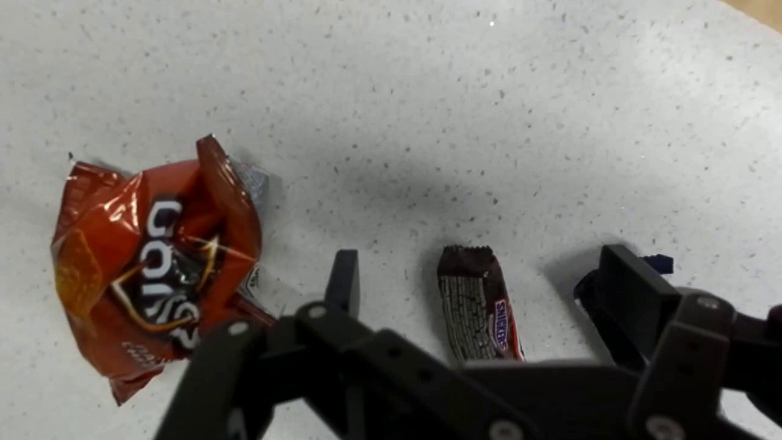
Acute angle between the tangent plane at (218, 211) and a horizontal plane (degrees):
27
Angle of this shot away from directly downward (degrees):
19
